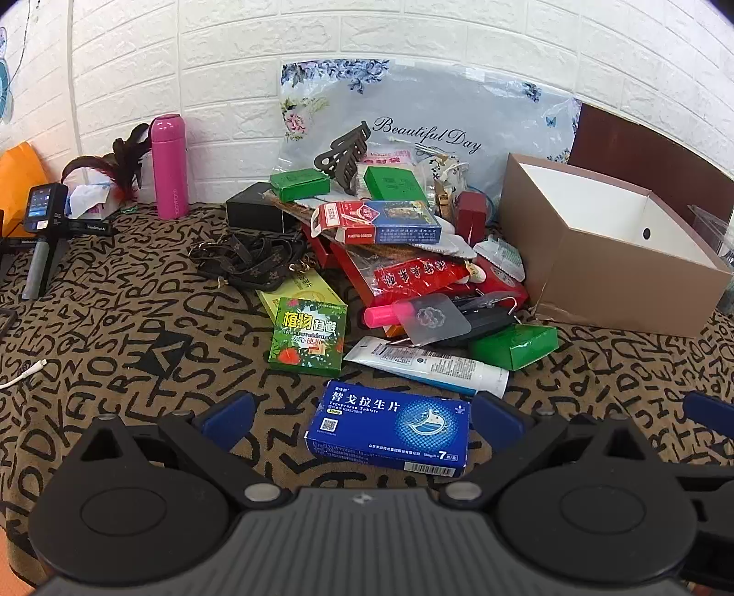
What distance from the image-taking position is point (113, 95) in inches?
17.61

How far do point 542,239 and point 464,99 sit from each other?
25.8 centimetres

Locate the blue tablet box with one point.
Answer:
[390, 423]

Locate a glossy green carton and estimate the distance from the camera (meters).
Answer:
(306, 334), 0.273 meters

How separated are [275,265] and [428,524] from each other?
0.985 ft

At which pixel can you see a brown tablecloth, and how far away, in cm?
(137, 330), 30.1 cm

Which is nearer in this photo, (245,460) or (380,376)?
(245,460)

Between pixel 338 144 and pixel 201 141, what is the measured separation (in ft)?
0.951

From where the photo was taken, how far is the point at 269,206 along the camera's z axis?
17.53 inches

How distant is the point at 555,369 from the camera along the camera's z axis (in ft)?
0.914

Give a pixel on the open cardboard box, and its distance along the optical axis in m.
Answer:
[610,256], 0.265 m

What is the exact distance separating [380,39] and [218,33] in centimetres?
27.3

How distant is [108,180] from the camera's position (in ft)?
1.651

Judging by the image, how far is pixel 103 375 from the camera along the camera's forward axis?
0.253 meters

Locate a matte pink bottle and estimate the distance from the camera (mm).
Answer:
(169, 167), 479 mm

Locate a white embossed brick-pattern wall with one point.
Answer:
[320, 36]

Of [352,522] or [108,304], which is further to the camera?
[108,304]

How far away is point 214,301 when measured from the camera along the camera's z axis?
1.128 ft

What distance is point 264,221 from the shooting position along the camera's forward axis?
0.462 m

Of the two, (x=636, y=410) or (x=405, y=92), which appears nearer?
(x=636, y=410)

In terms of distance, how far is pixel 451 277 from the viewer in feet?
1.020

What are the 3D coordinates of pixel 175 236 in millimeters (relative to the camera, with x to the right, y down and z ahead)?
(-286, -113, 459)

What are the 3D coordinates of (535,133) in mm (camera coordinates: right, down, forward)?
(267, -273, 425)
